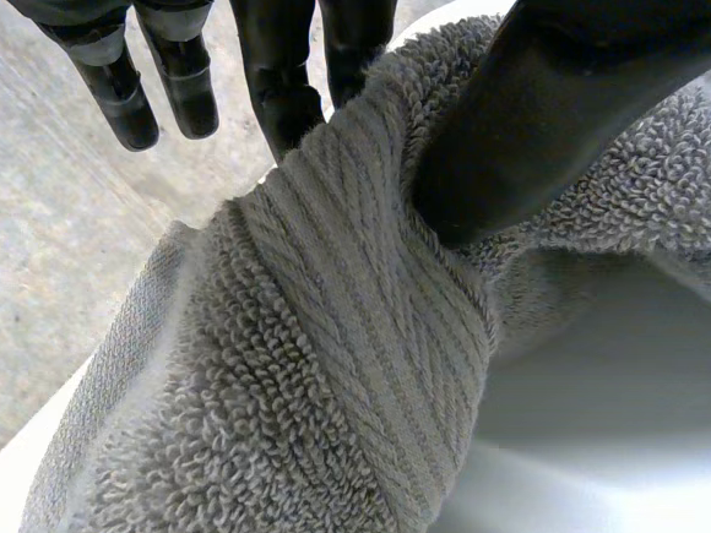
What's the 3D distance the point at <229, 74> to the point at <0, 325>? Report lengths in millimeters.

It comes to 467 mm.

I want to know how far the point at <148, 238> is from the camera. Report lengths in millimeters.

The camera is 675 mm from the point at <148, 238>.

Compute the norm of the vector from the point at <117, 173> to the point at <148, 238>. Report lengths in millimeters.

roughly 97 mm

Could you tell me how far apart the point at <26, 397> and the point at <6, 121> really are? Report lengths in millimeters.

About 341 mm.

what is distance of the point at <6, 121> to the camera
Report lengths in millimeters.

I'd say 562 mm.

